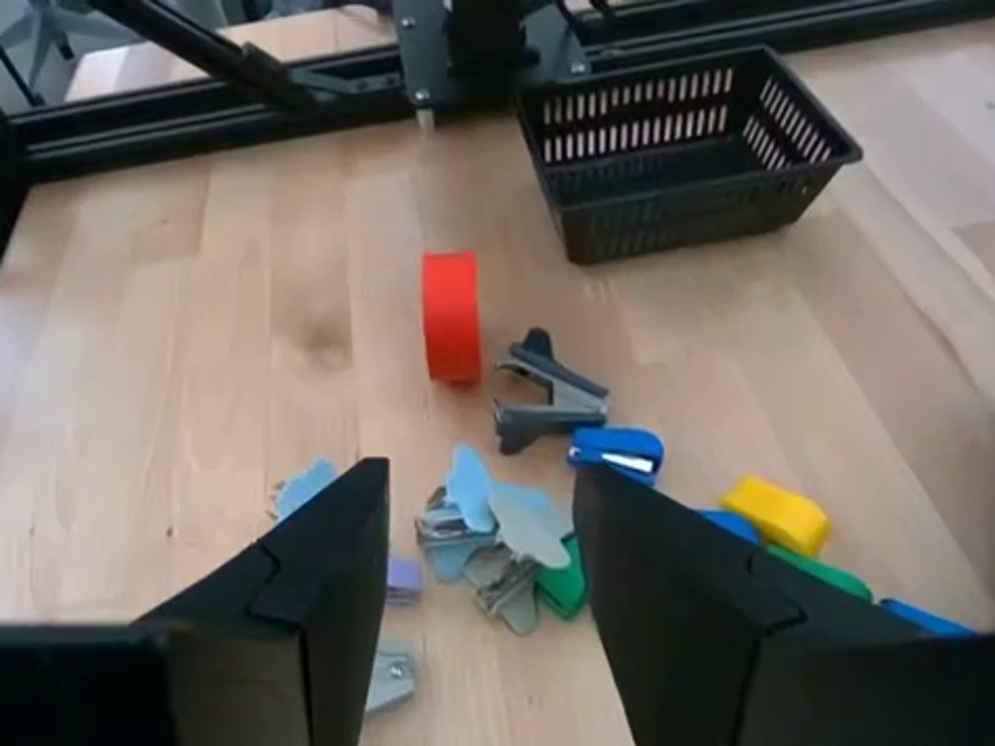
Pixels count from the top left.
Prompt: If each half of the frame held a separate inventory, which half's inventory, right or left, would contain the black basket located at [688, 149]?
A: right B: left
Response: A

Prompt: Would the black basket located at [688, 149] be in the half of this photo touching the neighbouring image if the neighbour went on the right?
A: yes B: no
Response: A

